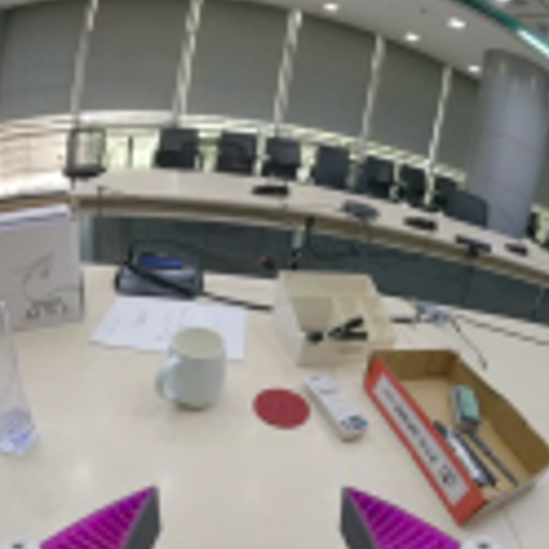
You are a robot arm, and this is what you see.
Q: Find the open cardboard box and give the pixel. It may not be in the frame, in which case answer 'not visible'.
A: (453, 422)
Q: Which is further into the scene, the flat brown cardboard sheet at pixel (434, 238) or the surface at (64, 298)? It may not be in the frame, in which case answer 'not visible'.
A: not visible
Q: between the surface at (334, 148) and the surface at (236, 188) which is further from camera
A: the surface at (334, 148)
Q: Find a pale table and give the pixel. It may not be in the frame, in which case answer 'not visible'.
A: (223, 498)
